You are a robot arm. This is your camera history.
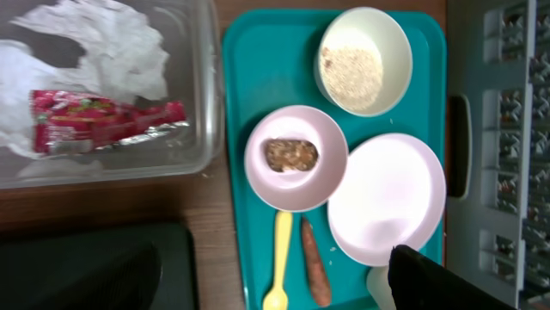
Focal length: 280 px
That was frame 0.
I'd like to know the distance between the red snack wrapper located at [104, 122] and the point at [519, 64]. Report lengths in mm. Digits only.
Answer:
453
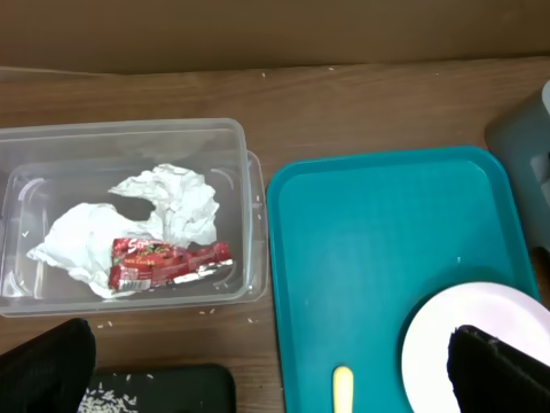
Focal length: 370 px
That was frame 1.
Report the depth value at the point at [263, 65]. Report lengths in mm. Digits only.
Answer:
517
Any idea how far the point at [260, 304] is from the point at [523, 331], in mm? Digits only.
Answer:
306
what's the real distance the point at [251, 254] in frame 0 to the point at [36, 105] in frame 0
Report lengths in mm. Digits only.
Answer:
278
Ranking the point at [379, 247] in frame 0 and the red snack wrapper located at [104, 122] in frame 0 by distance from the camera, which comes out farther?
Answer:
point at [379, 247] in frame 0
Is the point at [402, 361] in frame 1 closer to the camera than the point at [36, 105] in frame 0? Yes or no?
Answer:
No
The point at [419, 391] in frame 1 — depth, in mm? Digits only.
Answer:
411
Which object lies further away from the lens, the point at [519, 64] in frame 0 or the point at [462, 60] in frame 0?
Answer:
point at [462, 60] in frame 0
